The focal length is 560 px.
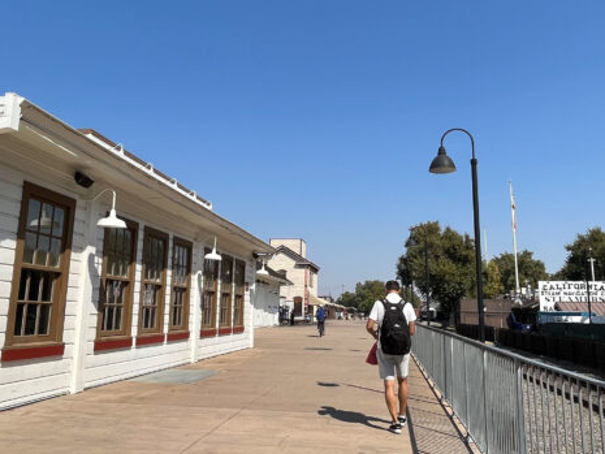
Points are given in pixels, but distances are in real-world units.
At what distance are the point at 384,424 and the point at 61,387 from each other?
487 cm

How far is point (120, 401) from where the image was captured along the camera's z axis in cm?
837

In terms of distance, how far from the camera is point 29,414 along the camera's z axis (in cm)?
736

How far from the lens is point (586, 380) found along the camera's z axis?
11.2ft

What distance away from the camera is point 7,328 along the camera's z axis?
7.48 metres

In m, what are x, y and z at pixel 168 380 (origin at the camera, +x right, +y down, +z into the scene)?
(-2.48, 2.84, 10.60)

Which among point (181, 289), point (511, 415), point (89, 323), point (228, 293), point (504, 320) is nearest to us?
point (511, 415)

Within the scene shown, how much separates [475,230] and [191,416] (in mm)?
7862

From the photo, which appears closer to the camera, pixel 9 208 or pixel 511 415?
pixel 511 415

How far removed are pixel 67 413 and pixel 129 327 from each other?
3145 millimetres

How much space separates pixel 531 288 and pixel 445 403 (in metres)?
65.9

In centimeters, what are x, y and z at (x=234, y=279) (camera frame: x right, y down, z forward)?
(-214, 164, 1803)

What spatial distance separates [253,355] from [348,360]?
9.14 ft

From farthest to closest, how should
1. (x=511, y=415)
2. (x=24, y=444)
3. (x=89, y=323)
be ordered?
(x=89, y=323), (x=24, y=444), (x=511, y=415)

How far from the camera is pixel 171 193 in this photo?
1047 cm

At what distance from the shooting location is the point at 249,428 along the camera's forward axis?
6.81m

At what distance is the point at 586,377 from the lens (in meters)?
3.42

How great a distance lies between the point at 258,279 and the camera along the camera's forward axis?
103 ft

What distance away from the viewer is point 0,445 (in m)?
5.83

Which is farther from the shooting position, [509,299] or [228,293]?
[509,299]

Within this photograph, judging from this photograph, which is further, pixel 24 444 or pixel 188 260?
pixel 188 260

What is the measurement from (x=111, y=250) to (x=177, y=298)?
355 cm

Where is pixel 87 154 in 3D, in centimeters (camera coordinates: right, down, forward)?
(-304, -104, 804)
